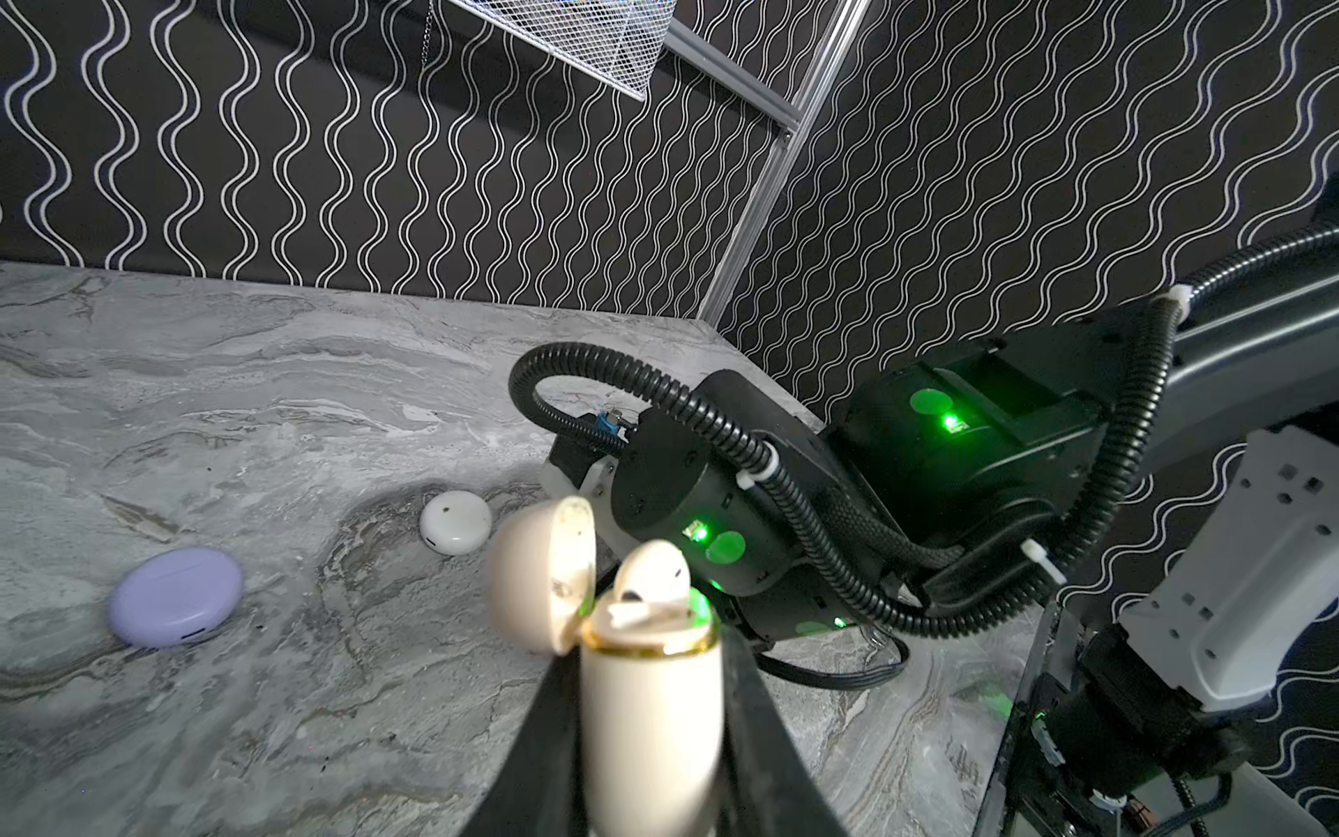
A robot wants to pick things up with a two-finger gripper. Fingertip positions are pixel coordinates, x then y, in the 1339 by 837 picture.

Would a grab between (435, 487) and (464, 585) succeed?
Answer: Yes

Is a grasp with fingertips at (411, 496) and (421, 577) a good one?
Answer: No

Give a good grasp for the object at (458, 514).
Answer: [[404, 522], [502, 539]]

